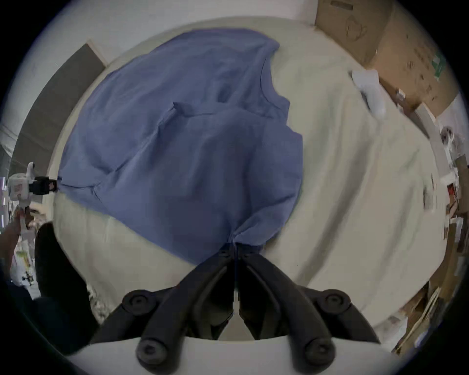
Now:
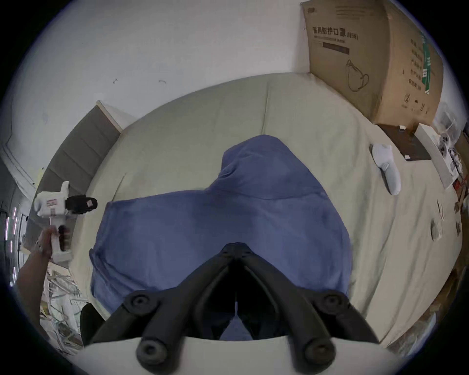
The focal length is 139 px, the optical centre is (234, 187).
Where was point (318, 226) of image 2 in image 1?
[256, 102]
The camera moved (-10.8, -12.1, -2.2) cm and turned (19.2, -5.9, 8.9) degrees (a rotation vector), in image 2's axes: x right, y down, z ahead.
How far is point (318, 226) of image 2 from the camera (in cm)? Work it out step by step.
In image 1: (256, 102)
Lens distortion: too large to triangulate
Estimated depth: about 19.9 cm
